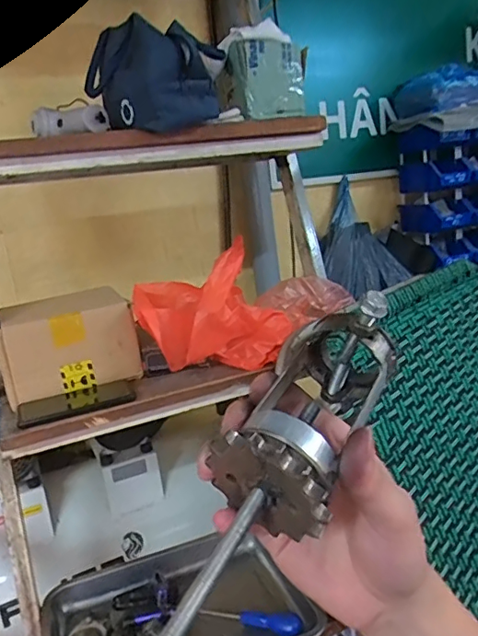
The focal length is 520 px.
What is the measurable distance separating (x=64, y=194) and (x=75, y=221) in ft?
0.221

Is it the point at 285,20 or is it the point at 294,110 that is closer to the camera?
the point at 294,110

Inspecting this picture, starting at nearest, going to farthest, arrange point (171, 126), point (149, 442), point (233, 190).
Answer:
point (171, 126)
point (149, 442)
point (233, 190)

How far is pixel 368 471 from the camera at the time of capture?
22.1 centimetres

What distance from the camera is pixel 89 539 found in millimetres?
1079

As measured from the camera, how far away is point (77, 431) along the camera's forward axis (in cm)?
70.7

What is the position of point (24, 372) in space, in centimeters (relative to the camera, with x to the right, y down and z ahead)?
(-30.5, 7.7, 73.8)

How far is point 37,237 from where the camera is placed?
123.8 cm

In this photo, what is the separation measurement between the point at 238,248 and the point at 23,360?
351mm

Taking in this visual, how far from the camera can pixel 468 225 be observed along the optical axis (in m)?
1.485

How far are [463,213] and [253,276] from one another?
0.640 m

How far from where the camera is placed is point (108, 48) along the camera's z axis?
79.7 cm

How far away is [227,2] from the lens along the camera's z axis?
116.6 centimetres

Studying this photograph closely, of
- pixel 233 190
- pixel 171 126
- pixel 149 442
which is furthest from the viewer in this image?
pixel 233 190

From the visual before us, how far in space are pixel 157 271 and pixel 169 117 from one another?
0.653 meters

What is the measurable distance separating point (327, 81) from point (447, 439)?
1026 millimetres

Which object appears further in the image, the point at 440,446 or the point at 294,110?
the point at 294,110

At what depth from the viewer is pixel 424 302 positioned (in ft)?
2.903

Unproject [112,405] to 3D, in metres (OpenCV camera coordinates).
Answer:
(-0.175, 0.121, 0.721)

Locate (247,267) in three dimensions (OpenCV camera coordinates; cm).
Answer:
(2.3, -14.2, 145.3)

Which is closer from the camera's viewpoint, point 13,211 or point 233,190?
point 13,211

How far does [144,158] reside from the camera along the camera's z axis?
2.596ft

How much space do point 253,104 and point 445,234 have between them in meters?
0.891
